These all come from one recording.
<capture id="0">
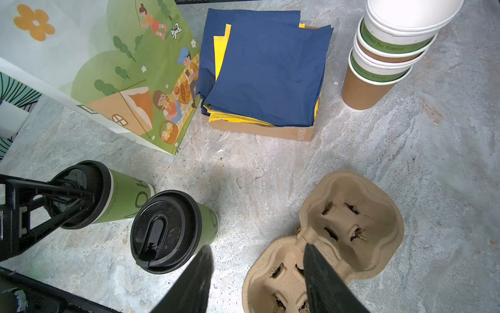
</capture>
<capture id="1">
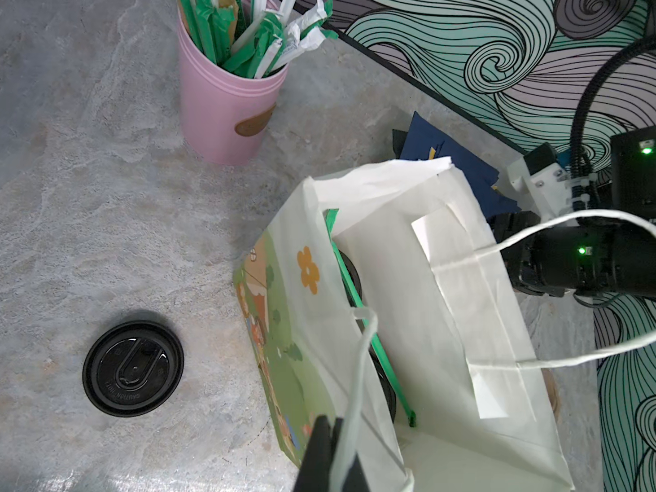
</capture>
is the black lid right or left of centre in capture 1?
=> Left
